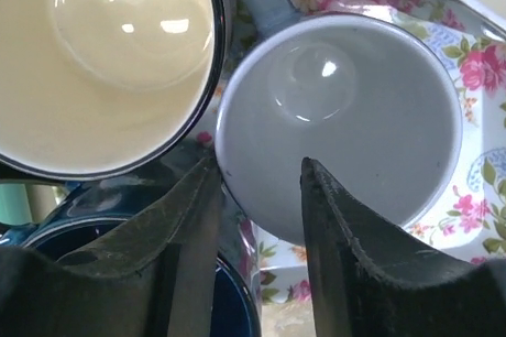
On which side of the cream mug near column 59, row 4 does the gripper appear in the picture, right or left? right
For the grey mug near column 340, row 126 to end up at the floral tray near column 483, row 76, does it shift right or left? right
